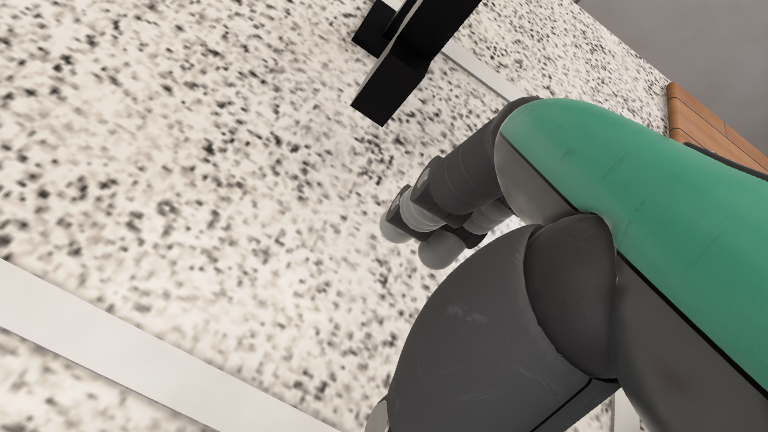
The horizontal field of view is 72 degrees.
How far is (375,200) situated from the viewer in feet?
1.54

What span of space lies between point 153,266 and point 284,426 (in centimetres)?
13.4

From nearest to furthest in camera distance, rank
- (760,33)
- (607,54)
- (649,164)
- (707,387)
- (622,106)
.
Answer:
(707,387) < (649,164) < (622,106) < (607,54) < (760,33)

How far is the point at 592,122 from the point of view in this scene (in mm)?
118

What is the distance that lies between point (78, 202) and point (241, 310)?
0.411 ft

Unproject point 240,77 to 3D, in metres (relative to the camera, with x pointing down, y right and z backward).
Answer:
(-0.119, -0.123, -0.458)

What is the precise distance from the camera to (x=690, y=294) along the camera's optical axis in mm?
74

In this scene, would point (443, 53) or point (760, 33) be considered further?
point (760, 33)

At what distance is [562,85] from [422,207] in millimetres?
598

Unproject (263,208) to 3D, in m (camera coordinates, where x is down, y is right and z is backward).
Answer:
(-0.006, -0.093, -0.410)

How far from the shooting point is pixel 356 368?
387 mm

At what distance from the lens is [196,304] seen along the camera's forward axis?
352mm

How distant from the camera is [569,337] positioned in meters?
0.09

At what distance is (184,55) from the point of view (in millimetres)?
439

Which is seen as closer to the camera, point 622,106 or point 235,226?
point 235,226

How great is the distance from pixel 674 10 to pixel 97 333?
3174 mm

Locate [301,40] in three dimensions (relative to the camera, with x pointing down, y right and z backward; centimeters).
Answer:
(-17.0, -8.0, -51.6)

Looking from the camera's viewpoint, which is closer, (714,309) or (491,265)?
(714,309)

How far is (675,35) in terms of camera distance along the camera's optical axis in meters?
2.85

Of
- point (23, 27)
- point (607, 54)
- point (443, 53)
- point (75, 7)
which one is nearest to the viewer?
point (23, 27)

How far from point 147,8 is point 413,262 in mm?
307

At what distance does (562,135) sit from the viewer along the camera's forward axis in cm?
12.0

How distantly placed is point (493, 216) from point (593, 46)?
721 mm
